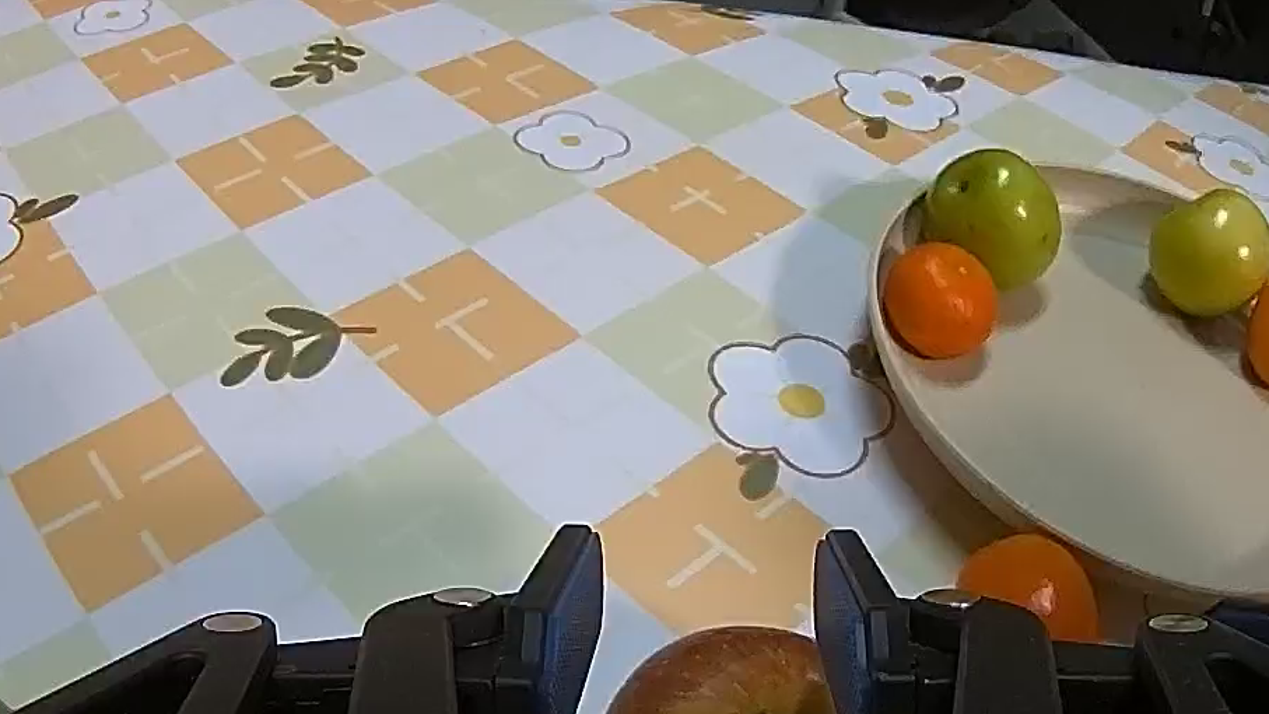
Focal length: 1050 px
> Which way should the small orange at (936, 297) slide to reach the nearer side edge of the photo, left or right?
Right.
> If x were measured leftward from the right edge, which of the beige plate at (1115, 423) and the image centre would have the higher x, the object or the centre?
The centre.
